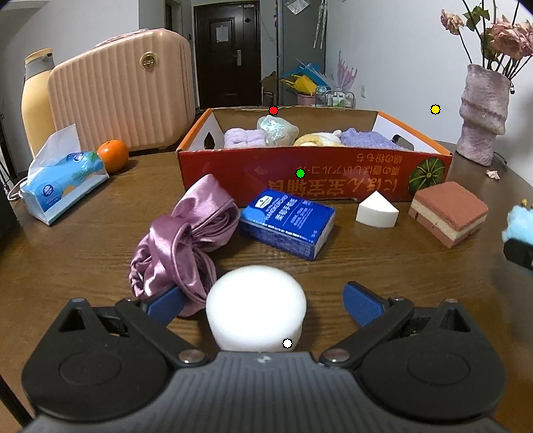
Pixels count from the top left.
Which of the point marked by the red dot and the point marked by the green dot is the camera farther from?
point marked by the red dot
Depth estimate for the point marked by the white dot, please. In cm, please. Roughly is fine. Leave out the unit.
12
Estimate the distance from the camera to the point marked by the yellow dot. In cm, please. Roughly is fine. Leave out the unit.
83
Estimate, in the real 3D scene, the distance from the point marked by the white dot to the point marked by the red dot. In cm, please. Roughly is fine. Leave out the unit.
39
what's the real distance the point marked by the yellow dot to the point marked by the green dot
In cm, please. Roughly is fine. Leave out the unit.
103
